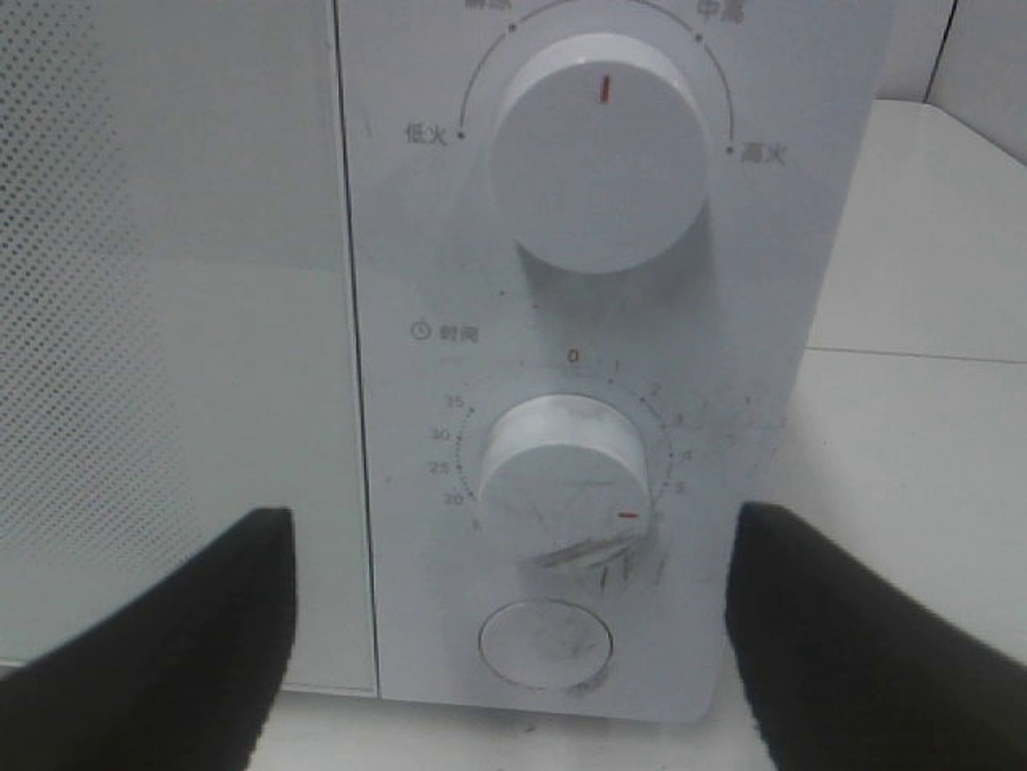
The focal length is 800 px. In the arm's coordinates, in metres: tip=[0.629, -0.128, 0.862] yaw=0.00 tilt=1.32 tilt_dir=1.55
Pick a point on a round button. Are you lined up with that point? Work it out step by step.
Round button: at (546, 648)
Going straight down, the gripper lands: below the picture
Error right in the picture ≈ 0.019 m
Error up in the picture ≈ 0.052 m
Picture right, in the arm's axes = (cos(yaw), sin(yaw)) = (cos(0.00), sin(0.00)) = (1.000, 0.000)
Picture up, in the arm's axes = (-sin(yaw), cos(yaw)) = (0.000, 1.000)
Move = error right · picture right + error up · picture up = 0.019 · (1.000, 0.000) + 0.052 · (0.000, 1.000) = (0.019, 0.052) m
Goal = tip + move = (0.629, -0.128) + (0.019, 0.052) = (0.648, -0.076) m
Length of the move = √(0.019² + 0.052²) = 0.055 m
Lined up (within 0.02 m)? 0.055 ≥ 0.02, so no
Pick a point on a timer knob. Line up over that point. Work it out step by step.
Timer knob: at (565, 474)
Going straight down, the gripper lands: below the picture
Error right in the picture ≈ 0.014 m
Error up in the picture ≈ 0.041 m
Picture right, in the arm's axes = (cos(yaw), sin(yaw)) = (cos(0.00), sin(0.00)) = (1.000, 0.000)
Picture up, in the arm's axes = (-sin(yaw), cos(yaw)) = (0.000, 1.000)
Move = error right · picture right + error up · picture up = 0.014 · (1.000, 0.000) + 0.041 · (0.000, 1.000) = (0.014, 0.041) m
Goal = tip + move = (0.629, -0.128) + (0.014, 0.041) = (0.643, -0.087) m
Length of the move = √(0.014² + 0.041²) = 0.043 m
Already lined up (within 0.02 m)? 0.043 ≥ 0.02, so no
